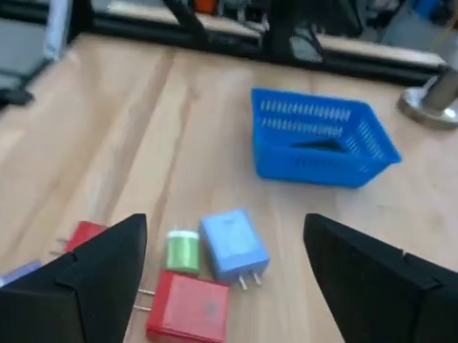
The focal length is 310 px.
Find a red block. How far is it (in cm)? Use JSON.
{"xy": [188, 315], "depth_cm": 21.4}
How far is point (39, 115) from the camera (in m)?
0.39
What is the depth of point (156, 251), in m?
0.28
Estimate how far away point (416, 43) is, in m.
2.60
